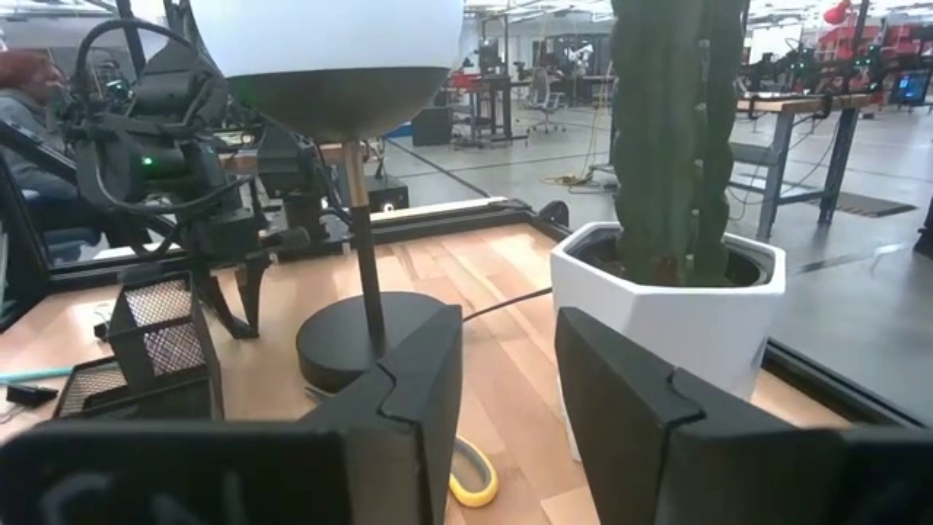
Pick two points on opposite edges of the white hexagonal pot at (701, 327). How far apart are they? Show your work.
Real span ~ 12.6 cm
Edges: (552, 257), (770, 326)
Span in pixels = sqrt((770 - 552)**2 + (326 - 257)**2) = 229 px
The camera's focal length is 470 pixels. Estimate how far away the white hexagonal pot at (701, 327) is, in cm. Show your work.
Distance = focal length * real span / span in pixels = 470 * 12.6 / 229 = 25.9 cm
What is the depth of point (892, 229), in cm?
319.2
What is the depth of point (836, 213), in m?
3.551
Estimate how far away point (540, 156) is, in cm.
470.1
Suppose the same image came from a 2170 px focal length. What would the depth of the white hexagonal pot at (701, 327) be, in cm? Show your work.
Distance = focal length * real span / span in pixels = 2170 * 12.6 / 229 = 119.4 cm
